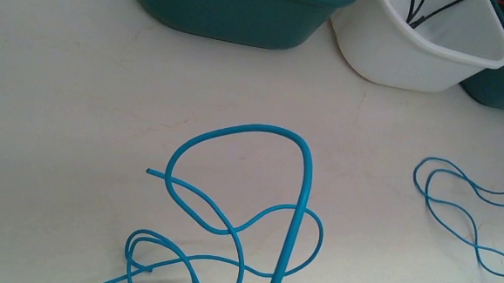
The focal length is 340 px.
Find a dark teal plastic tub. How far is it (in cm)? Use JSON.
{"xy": [269, 7], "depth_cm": 21.2}
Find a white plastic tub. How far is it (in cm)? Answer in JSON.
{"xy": [460, 42], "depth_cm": 34.5}
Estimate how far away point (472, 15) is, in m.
0.34
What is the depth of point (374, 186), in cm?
26.0
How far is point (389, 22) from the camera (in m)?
0.25
